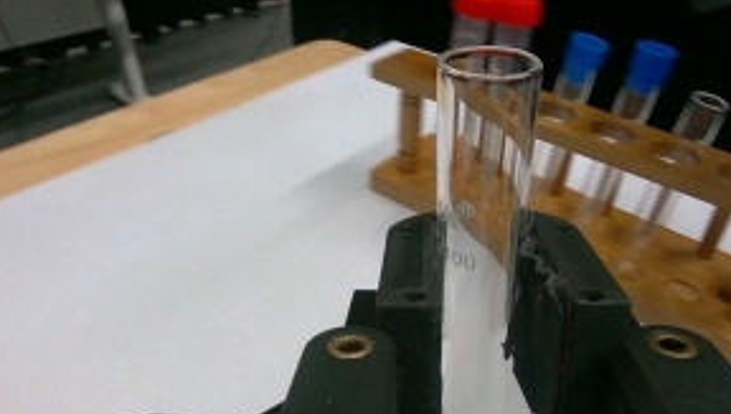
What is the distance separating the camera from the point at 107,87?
192.1cm

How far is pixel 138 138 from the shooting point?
0.454 meters

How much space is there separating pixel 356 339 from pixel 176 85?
2.014 metres

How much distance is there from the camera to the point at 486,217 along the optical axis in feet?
0.245

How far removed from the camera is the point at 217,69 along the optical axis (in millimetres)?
2044

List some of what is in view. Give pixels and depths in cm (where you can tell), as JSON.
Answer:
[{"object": "glass tube", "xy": [486, 252]}, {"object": "wooden rack", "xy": [701, 191], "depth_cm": 22.0}]

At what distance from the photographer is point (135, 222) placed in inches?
13.29

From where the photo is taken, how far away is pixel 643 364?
6.1cm

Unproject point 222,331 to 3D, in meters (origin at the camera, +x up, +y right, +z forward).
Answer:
(-0.060, -0.067, 0.268)

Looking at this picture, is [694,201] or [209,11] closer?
[694,201]

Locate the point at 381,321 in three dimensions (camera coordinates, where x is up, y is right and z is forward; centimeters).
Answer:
(-1.6, 0.2, 7.5)

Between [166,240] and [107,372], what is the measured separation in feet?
0.298

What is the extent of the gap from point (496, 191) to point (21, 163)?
0.439 m

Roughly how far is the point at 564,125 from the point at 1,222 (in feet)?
1.037

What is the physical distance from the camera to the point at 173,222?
0.337m

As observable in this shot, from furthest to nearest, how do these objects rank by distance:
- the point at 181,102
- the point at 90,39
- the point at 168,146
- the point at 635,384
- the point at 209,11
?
the point at 209,11 > the point at 90,39 > the point at 181,102 > the point at 168,146 > the point at 635,384

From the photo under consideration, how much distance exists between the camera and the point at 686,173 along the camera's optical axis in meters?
0.223

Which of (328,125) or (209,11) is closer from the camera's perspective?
(328,125)
